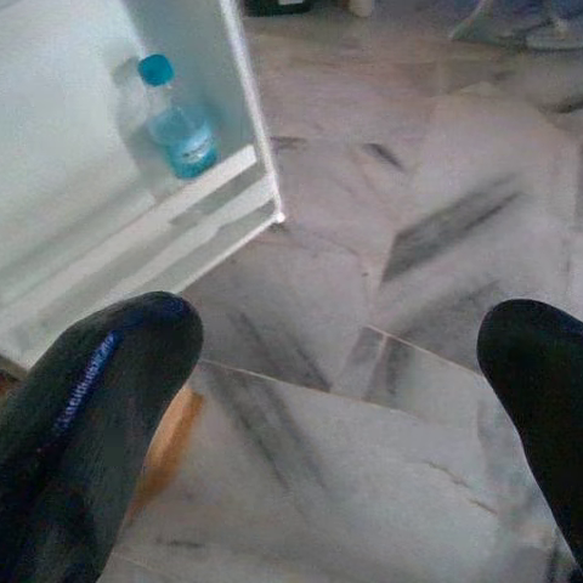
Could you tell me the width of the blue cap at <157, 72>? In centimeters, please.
3.1 cm, roughly.
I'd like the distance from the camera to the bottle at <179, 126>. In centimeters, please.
Estimated at 52.3 cm.
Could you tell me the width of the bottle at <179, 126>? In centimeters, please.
5.7 cm, roughly.
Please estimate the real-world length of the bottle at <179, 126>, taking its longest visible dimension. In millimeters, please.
Looks like 123 mm.
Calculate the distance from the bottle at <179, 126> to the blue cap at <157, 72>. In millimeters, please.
Approximately 60 mm.
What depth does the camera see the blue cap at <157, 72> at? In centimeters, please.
Around 48.0 cm.
